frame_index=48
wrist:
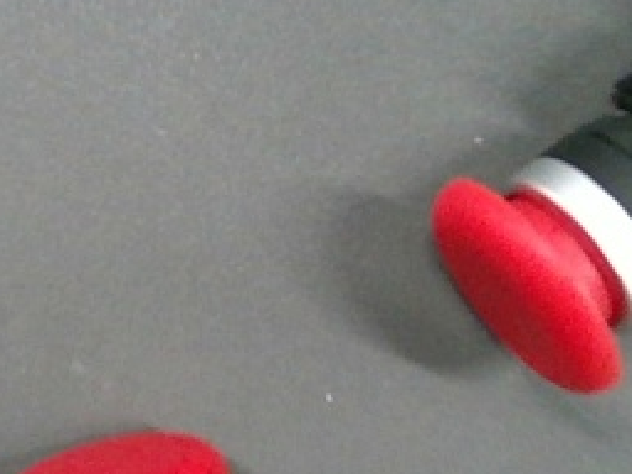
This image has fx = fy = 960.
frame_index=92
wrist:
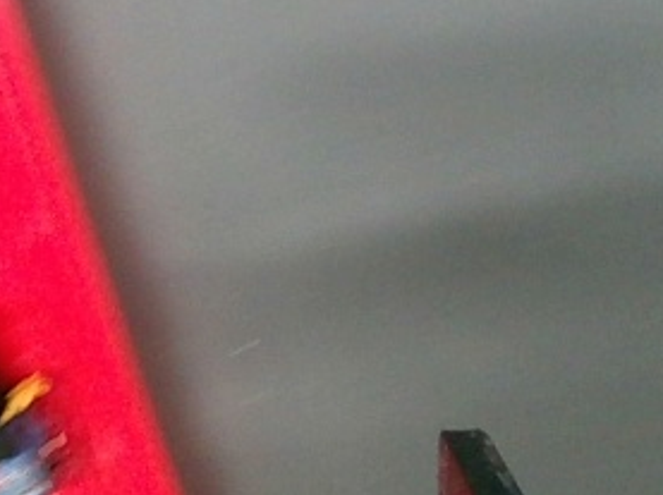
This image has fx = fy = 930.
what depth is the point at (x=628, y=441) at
roughly 37.8 cm
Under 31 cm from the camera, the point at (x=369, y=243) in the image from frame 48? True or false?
true
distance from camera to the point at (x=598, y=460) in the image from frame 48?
roughly 17.4 cm
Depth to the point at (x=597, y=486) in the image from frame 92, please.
roughly 38.4 cm
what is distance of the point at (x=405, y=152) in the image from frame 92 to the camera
roughly 33.3 cm
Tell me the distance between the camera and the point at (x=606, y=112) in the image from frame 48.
roughly 17.3 cm
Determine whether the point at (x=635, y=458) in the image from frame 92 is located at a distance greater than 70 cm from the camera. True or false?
false
